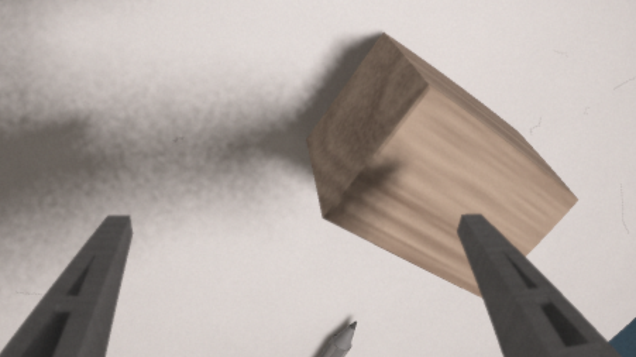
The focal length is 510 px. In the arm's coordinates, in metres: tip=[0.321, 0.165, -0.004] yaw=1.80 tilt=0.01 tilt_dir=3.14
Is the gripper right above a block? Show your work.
Block: at (427, 165)
Going straight down, the gripper lands at: (279, 83)
Error right in the image ≈ 0.036 m
Error up in the image ≈ -0.003 m
Image right, in the arm's axes = (cos(yaw), sin(yaw)) = (cos(1.80), sin(1.80)) = (-0.227, 0.974)
Image up, in the arm's axes = (-sin(yaw), cos(yaw)) = (-0.974, -0.227)
Move = error right · image right + error up · image up = 0.036 · (-0.227, 0.974) + (-0.003) · (-0.974, -0.227) = (-0.005, 0.036) m
New position = tip + move = (0.321, 0.165) + (-0.005, 0.036) = (0.316, 0.201) m
Distance to move = √((-0.005)² + 0.036²) = 0.036 m
Lined up (within 0.02 m)? 0.036 ≥ 0.02, so no
